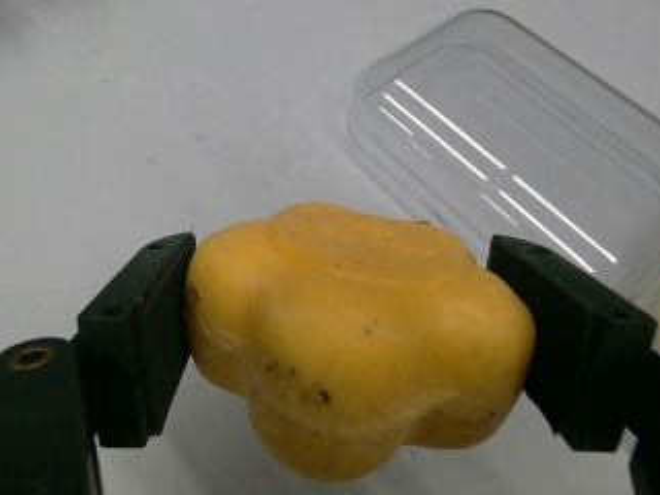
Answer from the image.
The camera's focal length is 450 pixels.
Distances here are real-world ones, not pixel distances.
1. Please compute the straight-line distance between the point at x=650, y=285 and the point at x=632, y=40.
Approx. 15.8 cm.
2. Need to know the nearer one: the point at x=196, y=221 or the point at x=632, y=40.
The point at x=196, y=221.
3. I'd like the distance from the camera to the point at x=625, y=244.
Approx. 18.8 cm.
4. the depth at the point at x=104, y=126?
Approx. 17.9 cm.
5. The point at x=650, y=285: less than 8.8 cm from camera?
No.
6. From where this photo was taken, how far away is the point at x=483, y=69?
Approx. 22.4 cm.
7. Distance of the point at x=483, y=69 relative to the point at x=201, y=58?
Approx. 13.6 cm.
